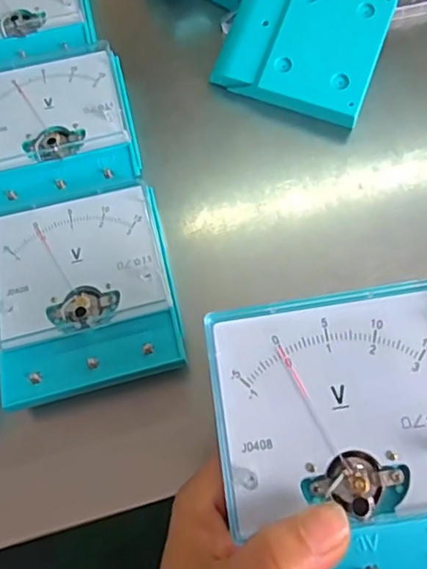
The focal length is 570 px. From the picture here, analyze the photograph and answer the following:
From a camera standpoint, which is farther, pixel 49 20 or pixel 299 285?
pixel 49 20

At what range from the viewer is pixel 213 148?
1.303 feet

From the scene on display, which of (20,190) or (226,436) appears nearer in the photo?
(226,436)

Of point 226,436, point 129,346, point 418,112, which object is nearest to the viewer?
point 226,436

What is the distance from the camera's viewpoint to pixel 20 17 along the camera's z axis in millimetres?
397

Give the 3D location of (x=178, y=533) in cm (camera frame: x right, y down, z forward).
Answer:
(-1.3, 9.5, 24.3)

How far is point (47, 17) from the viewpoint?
0.40m

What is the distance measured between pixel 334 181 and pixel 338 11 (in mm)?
125

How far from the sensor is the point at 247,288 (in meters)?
0.36

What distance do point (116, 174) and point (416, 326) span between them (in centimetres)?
20.8

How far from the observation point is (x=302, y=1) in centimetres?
38.5

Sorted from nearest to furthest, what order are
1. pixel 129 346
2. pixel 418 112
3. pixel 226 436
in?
pixel 226 436, pixel 129 346, pixel 418 112

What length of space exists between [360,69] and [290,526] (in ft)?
0.97

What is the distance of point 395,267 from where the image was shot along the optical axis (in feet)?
1.17

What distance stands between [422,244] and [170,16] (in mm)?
281

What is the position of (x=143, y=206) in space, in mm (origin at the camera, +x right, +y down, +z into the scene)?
(-42, -49, 345)

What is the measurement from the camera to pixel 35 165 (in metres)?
0.36

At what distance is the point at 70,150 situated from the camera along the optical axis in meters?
0.36

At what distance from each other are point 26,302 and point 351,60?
267mm

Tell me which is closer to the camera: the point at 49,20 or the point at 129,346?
the point at 129,346

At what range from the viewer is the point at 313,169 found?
1.262 feet

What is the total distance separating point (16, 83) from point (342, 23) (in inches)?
9.20

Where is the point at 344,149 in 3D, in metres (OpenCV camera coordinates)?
(0.093, -0.096, 0.388)
